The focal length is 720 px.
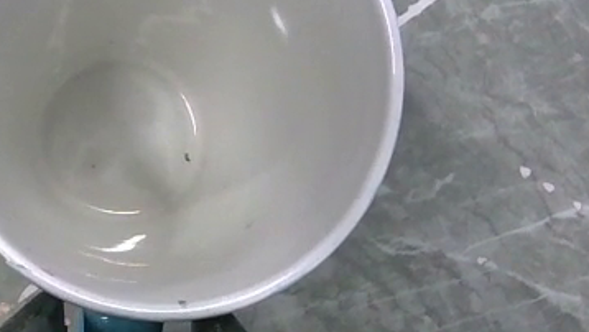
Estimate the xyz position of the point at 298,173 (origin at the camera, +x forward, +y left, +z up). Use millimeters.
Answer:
(148, 0, -2)

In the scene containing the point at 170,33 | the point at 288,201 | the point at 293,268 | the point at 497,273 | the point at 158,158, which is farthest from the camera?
the point at 497,273

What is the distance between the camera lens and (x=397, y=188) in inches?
10.05

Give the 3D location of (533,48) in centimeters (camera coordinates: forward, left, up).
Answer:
(27.7, -8.2, 4.1)

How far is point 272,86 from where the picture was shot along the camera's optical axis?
159 millimetres

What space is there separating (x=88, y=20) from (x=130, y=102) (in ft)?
0.12

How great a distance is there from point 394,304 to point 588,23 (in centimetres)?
12.5

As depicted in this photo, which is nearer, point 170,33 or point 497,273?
point 170,33

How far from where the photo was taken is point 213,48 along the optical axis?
0.549ft

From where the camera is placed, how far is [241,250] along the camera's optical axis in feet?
0.47

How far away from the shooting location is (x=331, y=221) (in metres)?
0.13

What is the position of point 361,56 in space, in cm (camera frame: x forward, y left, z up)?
(13.5, -1.1, 1.9)

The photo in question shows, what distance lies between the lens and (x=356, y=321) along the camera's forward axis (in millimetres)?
247

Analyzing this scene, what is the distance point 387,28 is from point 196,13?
49mm

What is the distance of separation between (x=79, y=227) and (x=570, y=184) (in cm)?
18.0

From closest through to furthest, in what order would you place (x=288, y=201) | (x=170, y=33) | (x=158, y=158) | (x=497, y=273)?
(x=288, y=201) < (x=170, y=33) < (x=158, y=158) < (x=497, y=273)

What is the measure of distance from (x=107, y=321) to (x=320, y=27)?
6.9 centimetres

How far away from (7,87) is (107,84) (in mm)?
43

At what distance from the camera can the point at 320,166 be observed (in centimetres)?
14.3

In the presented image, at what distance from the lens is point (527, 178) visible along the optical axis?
0.895 feet

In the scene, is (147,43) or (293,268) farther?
(147,43)

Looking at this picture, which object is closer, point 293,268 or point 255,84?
point 293,268

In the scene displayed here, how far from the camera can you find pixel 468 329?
26.1 centimetres
